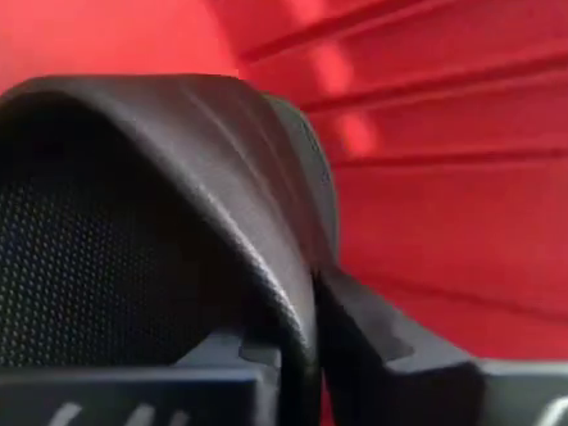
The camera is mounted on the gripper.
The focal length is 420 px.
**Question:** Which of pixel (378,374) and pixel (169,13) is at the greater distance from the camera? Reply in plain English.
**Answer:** Pixel (169,13) is the farther one.

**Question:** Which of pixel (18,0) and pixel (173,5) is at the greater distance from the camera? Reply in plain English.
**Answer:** Pixel (173,5) is the farther one.

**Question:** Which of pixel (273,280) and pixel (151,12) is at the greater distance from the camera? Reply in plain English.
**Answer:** Pixel (151,12) is the farther one.

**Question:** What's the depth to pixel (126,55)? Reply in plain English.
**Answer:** Looks like 7 inches.

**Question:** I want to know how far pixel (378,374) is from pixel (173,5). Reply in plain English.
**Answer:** My estimate is 8 inches.

